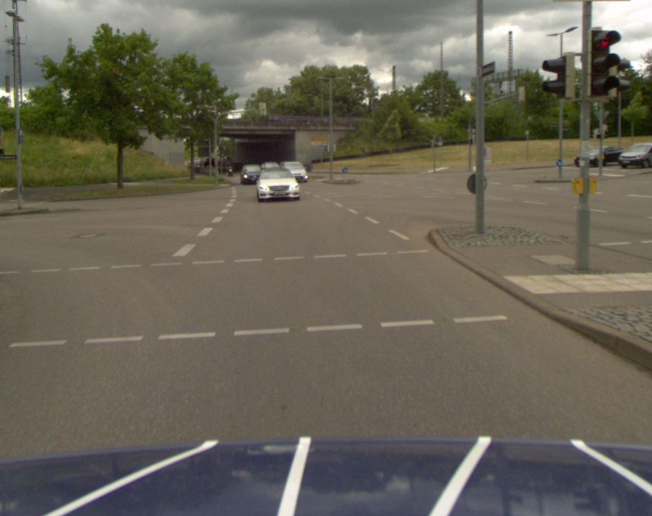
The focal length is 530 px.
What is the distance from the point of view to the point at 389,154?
201 feet

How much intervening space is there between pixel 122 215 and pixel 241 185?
63.5 feet

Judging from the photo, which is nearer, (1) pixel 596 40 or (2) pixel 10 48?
(1) pixel 596 40

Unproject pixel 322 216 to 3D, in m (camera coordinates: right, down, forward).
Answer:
(-0.13, -1.24, 15.33)

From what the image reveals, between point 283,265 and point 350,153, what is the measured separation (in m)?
58.5

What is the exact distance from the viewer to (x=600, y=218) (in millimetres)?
12938

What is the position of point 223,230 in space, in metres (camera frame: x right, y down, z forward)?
(-2.81, -0.79, 14.35)

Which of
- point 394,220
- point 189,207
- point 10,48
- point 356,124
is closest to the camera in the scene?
point 394,220

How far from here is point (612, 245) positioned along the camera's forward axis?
9.43 meters

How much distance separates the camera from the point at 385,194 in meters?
23.3

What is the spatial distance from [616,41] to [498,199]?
1311cm

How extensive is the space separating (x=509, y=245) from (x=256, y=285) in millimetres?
4485

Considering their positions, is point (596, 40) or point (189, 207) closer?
point (596, 40)

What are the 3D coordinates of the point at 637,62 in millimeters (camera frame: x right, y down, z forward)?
(46054, -29068, 76991)

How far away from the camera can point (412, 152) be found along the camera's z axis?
61745mm

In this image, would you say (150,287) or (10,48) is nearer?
(150,287)

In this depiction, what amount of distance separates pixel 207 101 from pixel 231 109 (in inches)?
115

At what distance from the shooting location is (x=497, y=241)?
959 cm

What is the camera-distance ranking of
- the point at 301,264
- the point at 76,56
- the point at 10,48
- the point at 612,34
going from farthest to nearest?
the point at 10,48 > the point at 76,56 > the point at 301,264 > the point at 612,34

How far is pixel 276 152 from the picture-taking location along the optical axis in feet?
243

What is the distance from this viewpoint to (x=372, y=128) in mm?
68379

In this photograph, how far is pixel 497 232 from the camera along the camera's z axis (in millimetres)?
10484

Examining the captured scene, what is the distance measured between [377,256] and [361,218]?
5.66m
